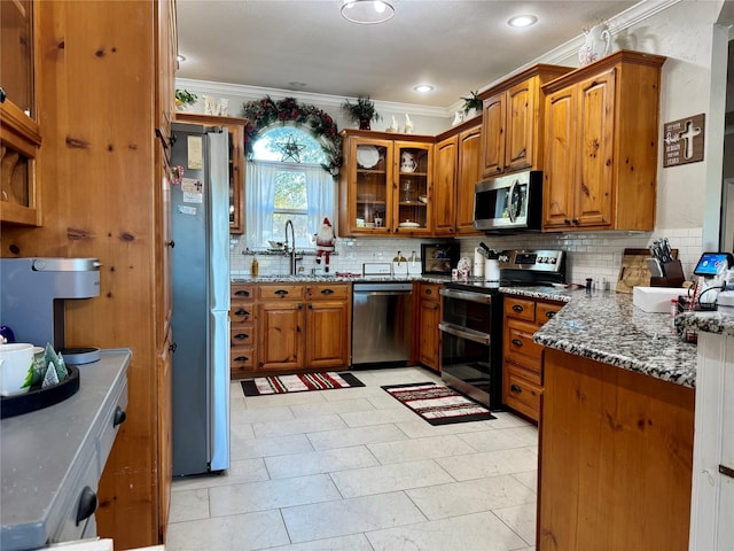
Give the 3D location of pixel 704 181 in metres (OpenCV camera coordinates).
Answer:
(1.98, -0.55, 2.93)

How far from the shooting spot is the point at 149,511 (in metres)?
1.59

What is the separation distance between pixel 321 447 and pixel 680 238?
2544 millimetres

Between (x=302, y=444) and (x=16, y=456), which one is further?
(x=302, y=444)

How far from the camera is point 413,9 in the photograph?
338cm

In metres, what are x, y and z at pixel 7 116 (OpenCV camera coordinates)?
(-0.89, -0.39, 1.24)

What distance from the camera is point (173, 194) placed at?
7.93 ft

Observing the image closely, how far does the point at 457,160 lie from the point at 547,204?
1.50 m

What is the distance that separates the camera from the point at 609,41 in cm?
339

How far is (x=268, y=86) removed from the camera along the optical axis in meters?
5.09

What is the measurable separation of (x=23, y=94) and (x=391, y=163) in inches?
162

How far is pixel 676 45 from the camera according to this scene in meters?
3.12

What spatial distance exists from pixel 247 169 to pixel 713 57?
396 cm

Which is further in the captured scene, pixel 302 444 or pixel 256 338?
pixel 256 338

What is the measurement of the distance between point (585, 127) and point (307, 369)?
10.3ft

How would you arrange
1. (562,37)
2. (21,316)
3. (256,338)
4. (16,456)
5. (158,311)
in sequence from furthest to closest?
(256,338) → (562,37) → (158,311) → (21,316) → (16,456)

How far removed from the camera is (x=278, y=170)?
5.29 m

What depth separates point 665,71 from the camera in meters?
3.17

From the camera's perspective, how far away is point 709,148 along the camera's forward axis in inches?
115

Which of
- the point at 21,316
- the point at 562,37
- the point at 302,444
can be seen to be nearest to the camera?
the point at 21,316

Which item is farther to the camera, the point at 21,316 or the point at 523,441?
the point at 523,441

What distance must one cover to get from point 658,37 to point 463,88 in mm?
2124

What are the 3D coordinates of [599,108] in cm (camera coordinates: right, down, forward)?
(150, -108, 323)
